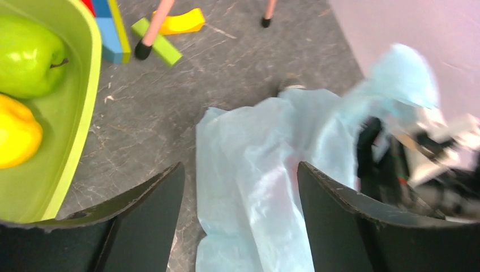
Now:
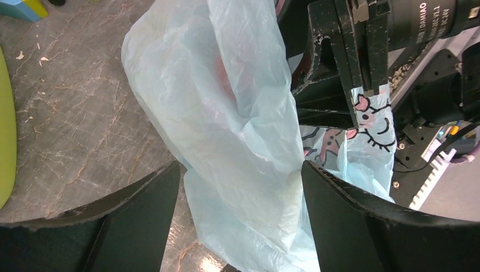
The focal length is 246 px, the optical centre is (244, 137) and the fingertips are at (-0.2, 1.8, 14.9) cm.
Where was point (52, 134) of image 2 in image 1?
[92, 168]
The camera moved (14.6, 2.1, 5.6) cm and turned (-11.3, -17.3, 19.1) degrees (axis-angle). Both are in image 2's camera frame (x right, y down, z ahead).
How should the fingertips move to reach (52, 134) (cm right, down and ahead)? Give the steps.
In image 1: (92, 168)
Lens distortion: small
Corrected for the turn = (92, 168) rotated by (11.3, 17.3, -19.1) degrees = (190, 149)
Parallax in x = 190 - 52 = 138 px
Pixels from centre = 190 - 244 = -54 px
Depth = (focal length * move right - pixels from centre * move ahead) / parallax = (246 * 14.6 - (-54) * 5.6) / 138 = (3591.6 - (-302.4)) / 138 = 3894 / 138 = 28.2 cm
Right of the camera ≈ -22.2 cm
Down from the camera ≈ -0.4 cm
From the fingertips = (right, down, depth) - fingertips = (-22.2, -0.4, 28.2) - (-0.2, 1.8, 14.9) = (-22.0, -2.2, 13.3) cm
Would the fingertips close on that exact spot? no
